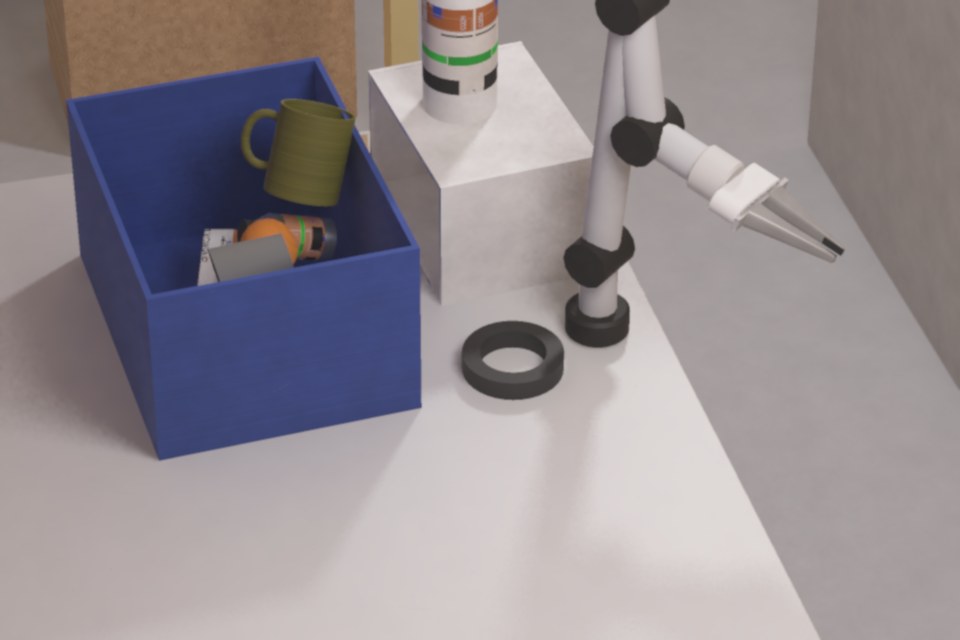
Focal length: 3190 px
1. Estimate the camera's range to the cup near [250, 257]. Tell me briefly.
From the viewpoint of this photo, the cup near [250, 257] is 11.4 ft away.
2. How far is the mug near [304, 151] from me, looking through this camera? Tell me briefly.
The mug near [304, 151] is at a depth of 11.7 ft.
3. From the camera, how far is the point at [17, 322]? Tell me briefly.
The point at [17, 322] is at a depth of 12.0 ft.
4. Measure the cup near [250, 257] to the point at [731, 174], straight line. Tell me briefly.
Taking depth into account, the cup near [250, 257] and the point at [731, 174] are 1.7 ft apart.
